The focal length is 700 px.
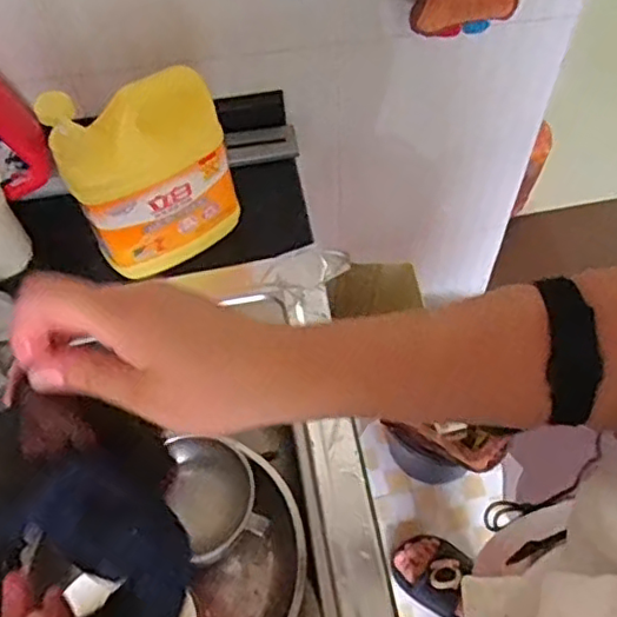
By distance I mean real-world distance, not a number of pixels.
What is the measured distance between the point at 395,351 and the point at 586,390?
10.4cm

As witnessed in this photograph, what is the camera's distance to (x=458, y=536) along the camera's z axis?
1392 millimetres

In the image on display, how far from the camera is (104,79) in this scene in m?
0.81

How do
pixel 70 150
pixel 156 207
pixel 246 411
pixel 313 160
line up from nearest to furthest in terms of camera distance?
pixel 246 411 < pixel 70 150 < pixel 156 207 < pixel 313 160

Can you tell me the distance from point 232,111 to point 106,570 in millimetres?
621

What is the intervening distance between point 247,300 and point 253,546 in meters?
0.24

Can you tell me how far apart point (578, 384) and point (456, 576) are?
102.4cm

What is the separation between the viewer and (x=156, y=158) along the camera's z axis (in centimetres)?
64.6

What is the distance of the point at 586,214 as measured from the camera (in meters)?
1.72

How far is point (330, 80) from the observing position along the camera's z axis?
2.899 feet

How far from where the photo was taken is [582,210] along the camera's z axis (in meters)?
1.73

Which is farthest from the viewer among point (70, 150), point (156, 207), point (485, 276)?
point (485, 276)

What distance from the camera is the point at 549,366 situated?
0.35m

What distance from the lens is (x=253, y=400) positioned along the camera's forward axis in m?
0.35

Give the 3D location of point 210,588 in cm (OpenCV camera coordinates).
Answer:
(-9.5, 27.7, 72.7)

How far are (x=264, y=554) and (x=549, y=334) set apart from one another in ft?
1.45

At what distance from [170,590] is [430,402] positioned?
16.8cm

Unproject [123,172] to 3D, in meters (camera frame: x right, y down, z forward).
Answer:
(-0.166, -0.124, 0.644)

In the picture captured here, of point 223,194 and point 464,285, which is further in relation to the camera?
point 464,285

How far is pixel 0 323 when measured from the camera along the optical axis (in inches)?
31.48

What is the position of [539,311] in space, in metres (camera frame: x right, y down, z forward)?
(0.121, 0.002, 0.355)

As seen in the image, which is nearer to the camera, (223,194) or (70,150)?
(70,150)

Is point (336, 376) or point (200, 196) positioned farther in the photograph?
point (200, 196)
